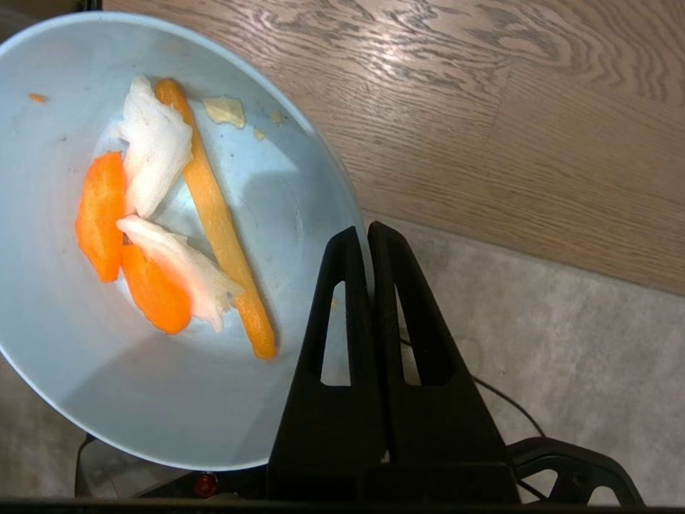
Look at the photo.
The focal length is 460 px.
Prompt: hey which is further back, point (x=292, y=227) or point (x=576, y=151)
Response: Point (x=576, y=151).

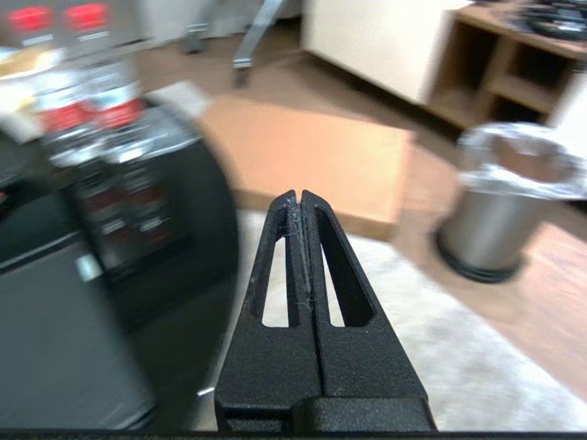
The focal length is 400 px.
Prompt: hey which is further back, point (x=179, y=343) or point (x=10, y=205)
Response: Point (x=10, y=205).

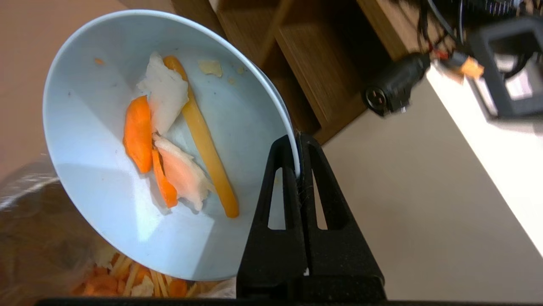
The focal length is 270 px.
Prompt: hey which is further back, point (x=128, y=155) or point (x=377, y=219)
Response: Point (x=377, y=219).

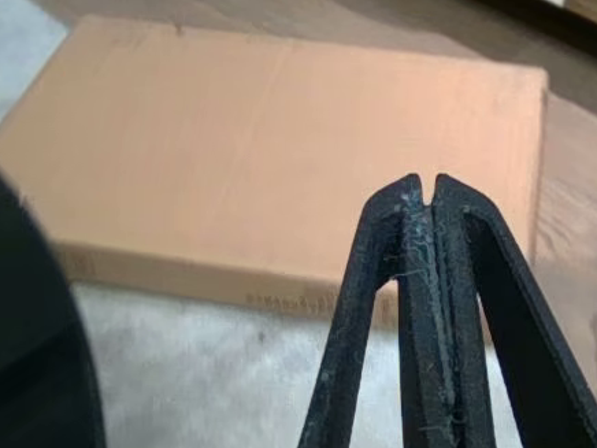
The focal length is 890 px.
Prompt: hey which is further back, point (x=159, y=65) or point (x=203, y=207)
Response: Point (x=159, y=65).

